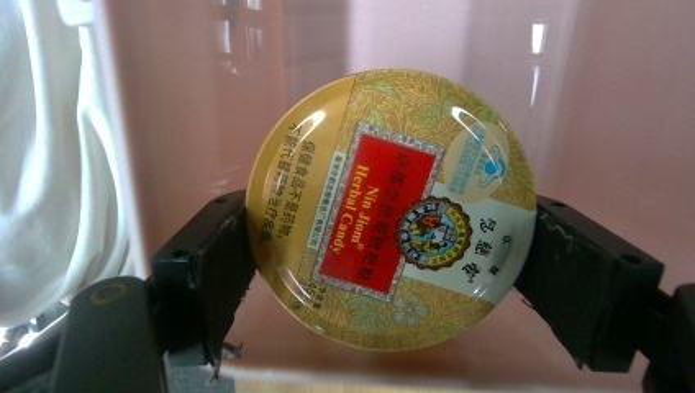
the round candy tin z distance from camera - 81 mm.
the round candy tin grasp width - 67 mm.
